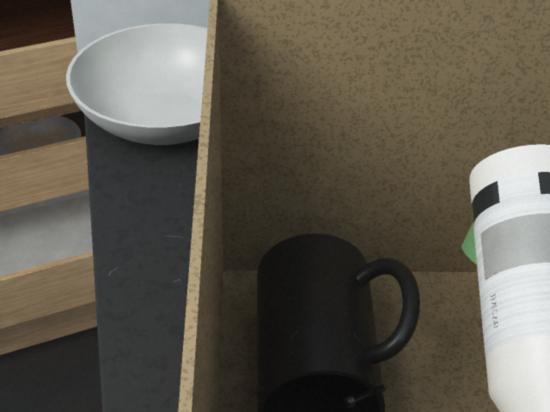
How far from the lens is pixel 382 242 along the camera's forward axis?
0.662 metres

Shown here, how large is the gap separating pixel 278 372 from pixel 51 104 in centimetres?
113.5

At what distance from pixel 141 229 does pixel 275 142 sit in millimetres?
158

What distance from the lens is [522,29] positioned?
0.555 metres

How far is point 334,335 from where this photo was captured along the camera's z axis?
0.535 m

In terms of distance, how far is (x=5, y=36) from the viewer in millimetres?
1736

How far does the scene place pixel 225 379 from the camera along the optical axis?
603 millimetres

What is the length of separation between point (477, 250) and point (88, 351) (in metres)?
1.481

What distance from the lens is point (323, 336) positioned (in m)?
0.534

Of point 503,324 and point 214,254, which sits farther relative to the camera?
point 214,254

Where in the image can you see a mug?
[324,325]

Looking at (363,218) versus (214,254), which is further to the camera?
(363,218)

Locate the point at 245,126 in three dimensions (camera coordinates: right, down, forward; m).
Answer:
(-0.018, -0.049, 0.596)

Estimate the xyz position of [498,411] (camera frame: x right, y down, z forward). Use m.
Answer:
(0.136, 0.126, 0.589)

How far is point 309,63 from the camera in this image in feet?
1.862

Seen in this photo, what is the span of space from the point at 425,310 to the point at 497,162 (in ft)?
0.680

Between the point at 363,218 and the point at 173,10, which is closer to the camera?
the point at 363,218

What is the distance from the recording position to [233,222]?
25.51 inches
